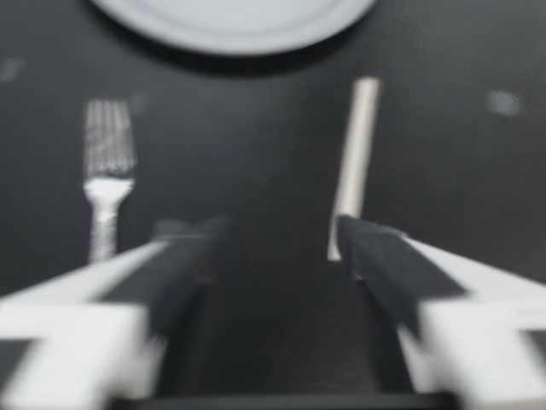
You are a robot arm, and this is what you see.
What's the camera's distance to the spot at pixel [483, 26]?
[A] 17.5 inches [B] 10.2 inches [C] 30.2 inches [D] 52.0 inches
Answer:
[A] 17.5 inches
What's the camera's distance to the spot at pixel [363, 137]?
[A] 44.5 inches [B] 8.9 inches [C] 15.3 inches [D] 26.1 inches
Answer:
[C] 15.3 inches
What's the camera's distance to the spot at pixel [476, 104]?
[A] 46.3 inches [B] 16.2 inches [C] 27.4 inches [D] 9.6 inches
Answer:
[B] 16.2 inches
